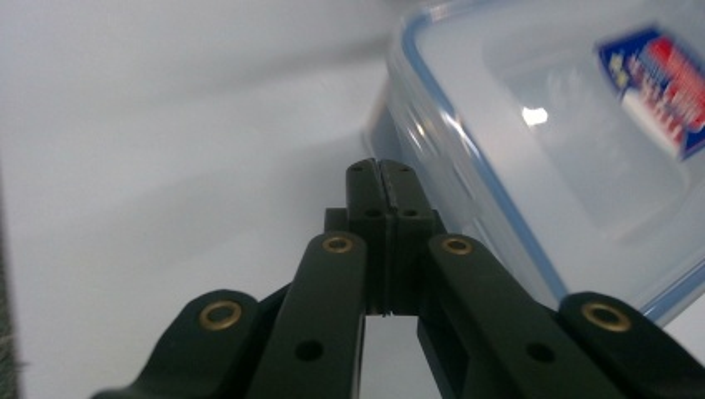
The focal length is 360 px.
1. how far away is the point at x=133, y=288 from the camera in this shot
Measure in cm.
About 13.4 cm from the camera.
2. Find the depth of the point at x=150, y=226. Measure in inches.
Around 5.6 in.
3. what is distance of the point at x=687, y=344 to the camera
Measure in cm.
Somewhere near 18.0 cm.
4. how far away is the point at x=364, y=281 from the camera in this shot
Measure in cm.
About 7.0 cm from the camera.
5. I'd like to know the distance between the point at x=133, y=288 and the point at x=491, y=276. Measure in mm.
Around 128 mm.
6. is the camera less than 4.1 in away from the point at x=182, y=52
No
